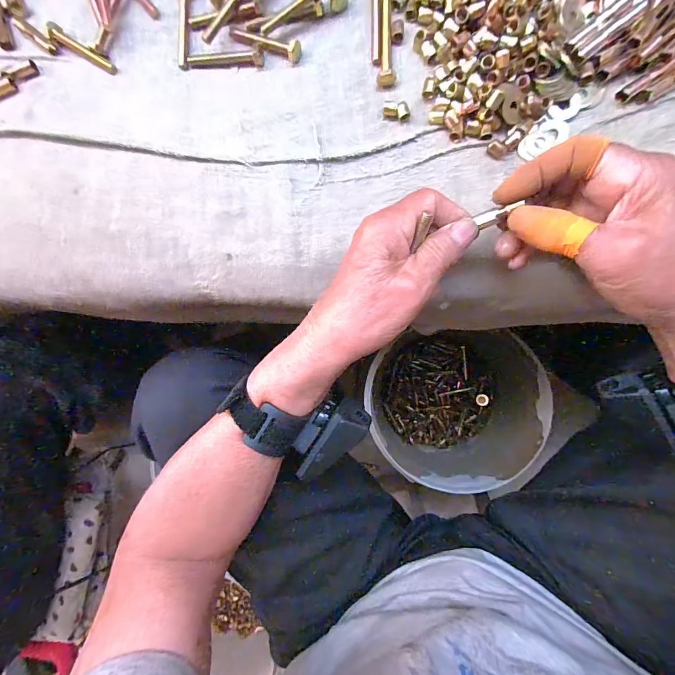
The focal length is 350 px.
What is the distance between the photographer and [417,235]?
21.3 cm

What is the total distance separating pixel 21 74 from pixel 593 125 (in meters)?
0.480

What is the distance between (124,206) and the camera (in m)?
0.303

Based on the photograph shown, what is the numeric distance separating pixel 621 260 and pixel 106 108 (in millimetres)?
405

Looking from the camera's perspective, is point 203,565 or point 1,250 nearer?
point 203,565

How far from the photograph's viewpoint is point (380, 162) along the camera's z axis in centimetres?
27.9

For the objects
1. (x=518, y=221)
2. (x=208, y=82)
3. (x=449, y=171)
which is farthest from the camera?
(x=208, y=82)

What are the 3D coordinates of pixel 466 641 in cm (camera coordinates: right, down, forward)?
(9.3, 21.9, 25.5)

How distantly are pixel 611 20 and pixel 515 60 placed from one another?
0.063m

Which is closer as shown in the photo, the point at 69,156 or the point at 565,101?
the point at 565,101

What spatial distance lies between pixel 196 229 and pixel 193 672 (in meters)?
0.301

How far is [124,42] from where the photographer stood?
0.312 m

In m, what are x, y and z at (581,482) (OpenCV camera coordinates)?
(0.279, 0.165, 0.404)

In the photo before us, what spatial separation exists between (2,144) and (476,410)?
0.754 meters

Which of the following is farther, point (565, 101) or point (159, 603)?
point (565, 101)

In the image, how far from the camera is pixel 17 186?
31.5 cm

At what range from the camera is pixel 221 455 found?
0.245 m

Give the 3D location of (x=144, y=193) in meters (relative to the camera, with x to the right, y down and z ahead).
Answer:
(-0.165, -0.123, 0.302)

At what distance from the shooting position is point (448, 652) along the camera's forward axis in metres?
0.244

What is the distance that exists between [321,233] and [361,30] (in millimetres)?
165

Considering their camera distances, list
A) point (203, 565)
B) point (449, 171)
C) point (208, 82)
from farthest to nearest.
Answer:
point (208, 82), point (449, 171), point (203, 565)

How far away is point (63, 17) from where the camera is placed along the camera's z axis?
321mm

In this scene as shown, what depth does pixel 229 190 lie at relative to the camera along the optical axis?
29.1cm
